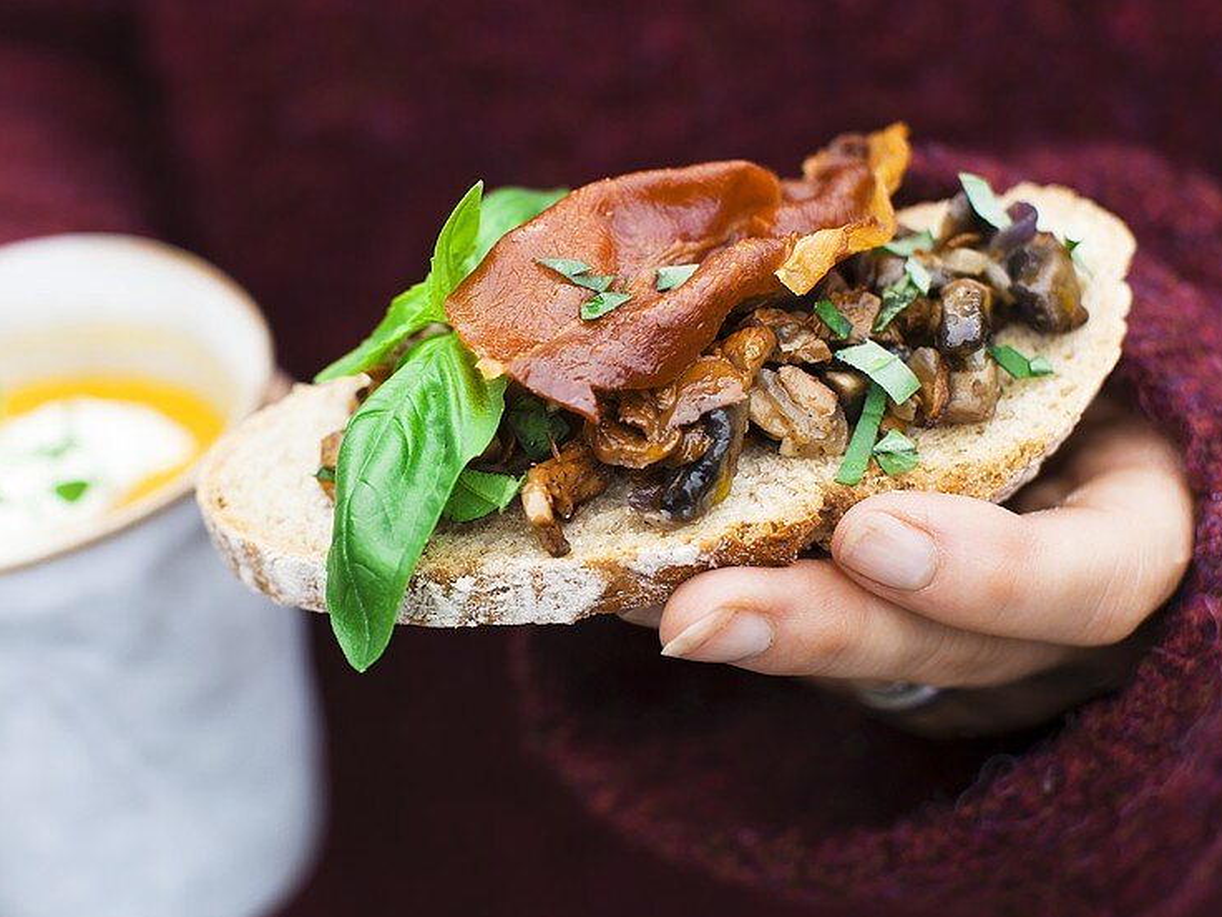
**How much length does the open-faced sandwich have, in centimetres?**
16.0 centimeters

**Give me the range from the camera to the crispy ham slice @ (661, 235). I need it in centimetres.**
35.9 centimeters

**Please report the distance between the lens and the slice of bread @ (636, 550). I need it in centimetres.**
34.2 centimeters

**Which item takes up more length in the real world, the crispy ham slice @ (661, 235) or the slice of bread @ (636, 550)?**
The slice of bread

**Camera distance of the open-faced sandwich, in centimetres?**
34.7 centimeters

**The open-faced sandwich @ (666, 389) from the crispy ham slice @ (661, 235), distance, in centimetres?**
2.9 centimeters

